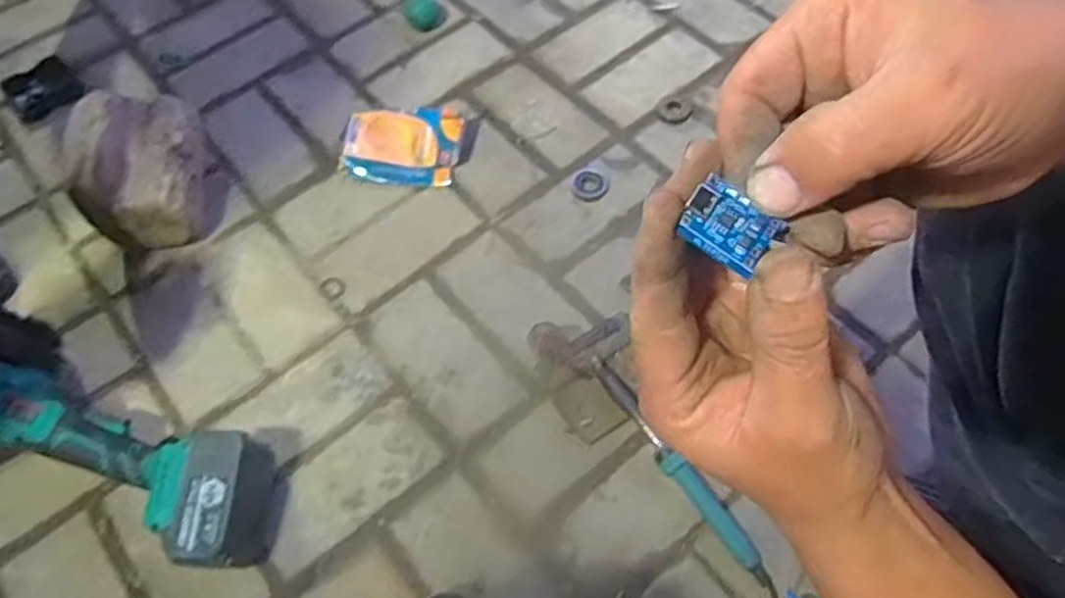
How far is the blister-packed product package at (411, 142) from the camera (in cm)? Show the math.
Edges: (341, 148), (463, 148)
Physical size: about 15.1 cm
Size in the image = 463 - 341 = 122 px
Focal length: about 710 px
Depth = focal length * physical size / size in the image = 710 * 15.1 / 122 = 87.9 cm
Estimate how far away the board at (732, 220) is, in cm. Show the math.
Edges: (697, 186), (784, 242)
Physical size: about 3.0 cm
Size in the image = sqrt((784 - 697)^2 + (242 - 186)^2) = 103 px
Depth = focal length * physical size / size in the image = 710 * 3.0 / 103 = 20.7 cm
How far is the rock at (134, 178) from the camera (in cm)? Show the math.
Edges: (63, 177), (228, 178)
Physical size: about 19.0 cm
Size in the image = sqrt((228 - 63)^2 + (178 - 177)^2) = 165 px
Depth = focal length * physical size / size in the image = 710 * 19.0 / 165 = 81.8 cm
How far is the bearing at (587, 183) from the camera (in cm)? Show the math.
Edges: (570, 185), (609, 185)
Physical size: about 4.7 cm
Size in the image = 609 - 570 = 39 px
Depth = focal length * physical size / size in the image = 710 * 4.7 / 39 = 85.6 cm
